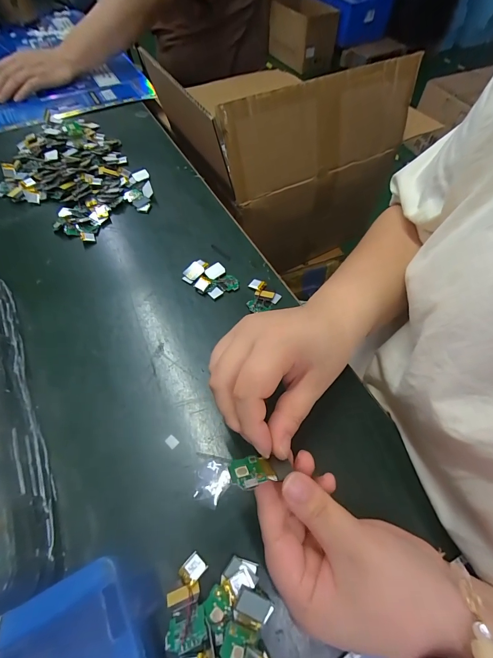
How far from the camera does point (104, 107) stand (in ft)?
1.92

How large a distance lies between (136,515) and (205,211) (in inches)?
14.39

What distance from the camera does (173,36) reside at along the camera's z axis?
2.844 feet

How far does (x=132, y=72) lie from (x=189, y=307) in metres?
0.62

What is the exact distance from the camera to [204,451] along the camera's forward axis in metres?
0.27

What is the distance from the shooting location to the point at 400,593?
159mm

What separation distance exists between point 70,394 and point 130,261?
0.17 m

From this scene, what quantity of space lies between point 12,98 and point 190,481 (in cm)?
74.6

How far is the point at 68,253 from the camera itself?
0.39 m

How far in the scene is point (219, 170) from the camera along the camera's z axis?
474 millimetres

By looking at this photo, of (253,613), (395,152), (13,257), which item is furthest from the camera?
(395,152)

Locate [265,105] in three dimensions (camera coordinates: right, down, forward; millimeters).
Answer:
(27, -309, 439)

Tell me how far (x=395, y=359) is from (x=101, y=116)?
62.9 cm

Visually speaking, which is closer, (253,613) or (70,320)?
(253,613)

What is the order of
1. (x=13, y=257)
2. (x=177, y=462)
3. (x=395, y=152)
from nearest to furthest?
(x=177, y=462) < (x=13, y=257) < (x=395, y=152)

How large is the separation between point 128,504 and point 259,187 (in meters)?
0.45

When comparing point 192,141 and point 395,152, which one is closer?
point 192,141

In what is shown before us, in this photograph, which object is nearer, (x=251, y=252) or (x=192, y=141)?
(x=251, y=252)

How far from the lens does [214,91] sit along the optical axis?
757mm

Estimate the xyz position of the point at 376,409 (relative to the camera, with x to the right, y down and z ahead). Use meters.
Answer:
(0.121, 0.074, 0.293)

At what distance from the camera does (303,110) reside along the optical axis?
46.6cm

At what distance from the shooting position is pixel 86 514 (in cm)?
24.3

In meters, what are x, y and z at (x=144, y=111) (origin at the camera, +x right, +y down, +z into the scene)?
(-0.187, -0.399, 0.583)
